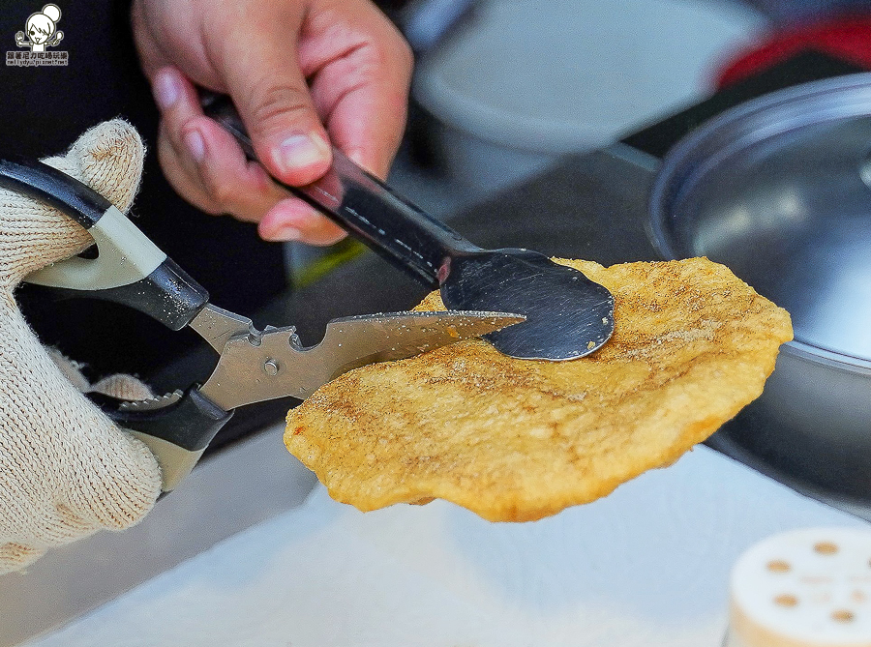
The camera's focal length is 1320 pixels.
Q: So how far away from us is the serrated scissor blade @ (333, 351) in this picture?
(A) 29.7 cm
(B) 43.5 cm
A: (B)
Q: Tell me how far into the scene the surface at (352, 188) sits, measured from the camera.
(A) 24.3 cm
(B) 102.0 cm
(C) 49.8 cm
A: (C)
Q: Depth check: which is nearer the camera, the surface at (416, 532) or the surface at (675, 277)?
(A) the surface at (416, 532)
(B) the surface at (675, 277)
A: (B)
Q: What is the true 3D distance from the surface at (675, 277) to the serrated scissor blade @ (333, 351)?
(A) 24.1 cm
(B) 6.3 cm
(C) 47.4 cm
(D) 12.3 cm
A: (D)
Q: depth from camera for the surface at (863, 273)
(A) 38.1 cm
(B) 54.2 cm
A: (B)
